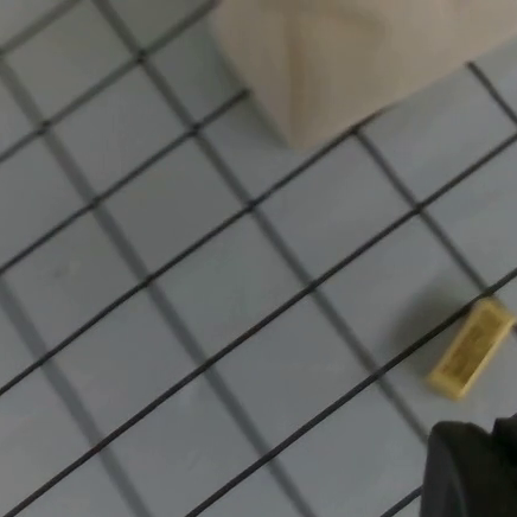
Prompt: Can you tell how far the pencil case is from the camera? Tell me briefly.
Response: Somewhere near 253 millimetres.

Prompt: What size is the eraser along its longest edge? Tell me briefly.
Response: Estimated 39 millimetres.

Prompt: how far the eraser at pixel (471, 346) from the pencil case at pixel (346, 59)
Answer in a sentence.
Response: I get 111 millimetres.

Prompt: What would you say the width of the eraser is? Tell me briefly.
Response: Around 14 millimetres across.

